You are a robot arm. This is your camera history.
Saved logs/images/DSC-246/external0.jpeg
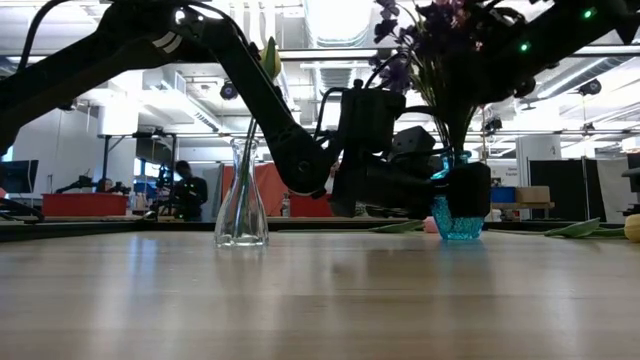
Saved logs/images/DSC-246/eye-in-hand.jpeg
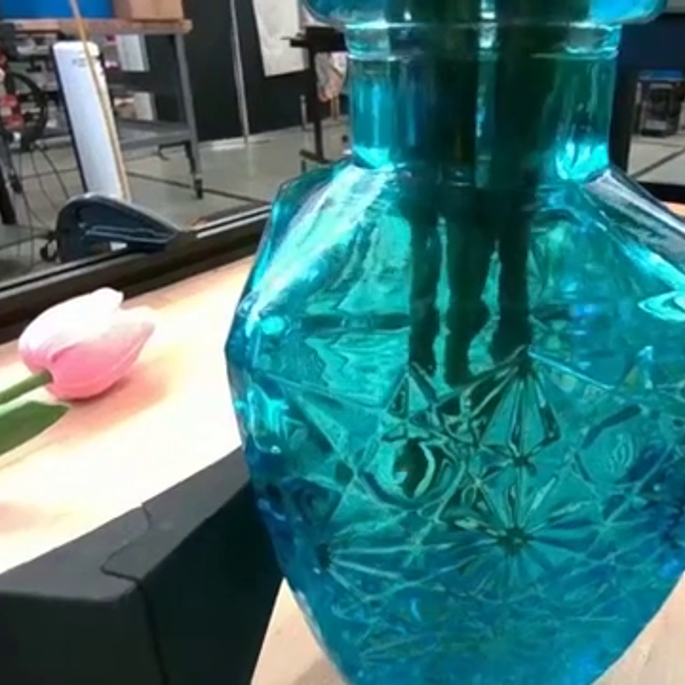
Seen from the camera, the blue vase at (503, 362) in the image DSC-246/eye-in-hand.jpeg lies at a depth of 71 mm.
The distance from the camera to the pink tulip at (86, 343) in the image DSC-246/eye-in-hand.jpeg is 213 mm.
